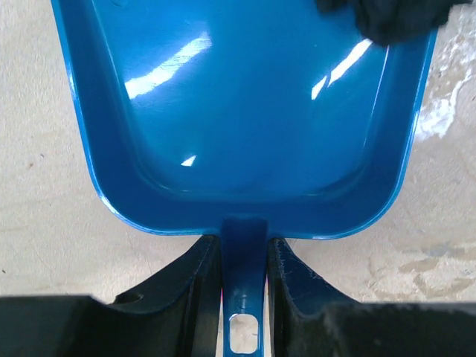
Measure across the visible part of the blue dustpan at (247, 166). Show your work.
Physical size: about 11.4 cm
Edge pixels: (88, 166), (404, 166)
Size in the image = 404 - 88 = 316 px
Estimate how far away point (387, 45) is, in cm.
11.3
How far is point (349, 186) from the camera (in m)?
0.138
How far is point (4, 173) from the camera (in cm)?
15.4
